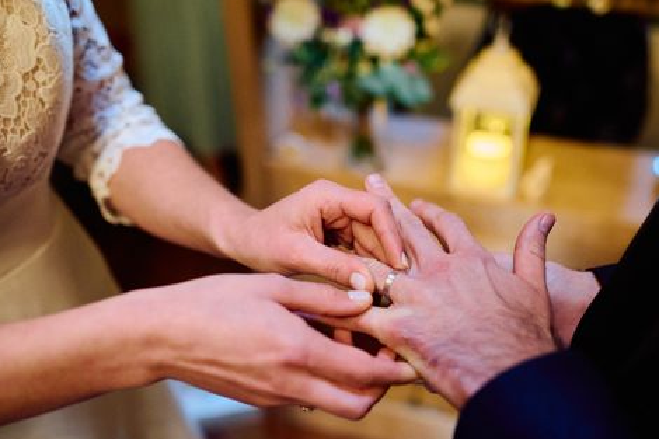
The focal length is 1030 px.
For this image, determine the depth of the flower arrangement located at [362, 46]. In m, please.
1.43 meters

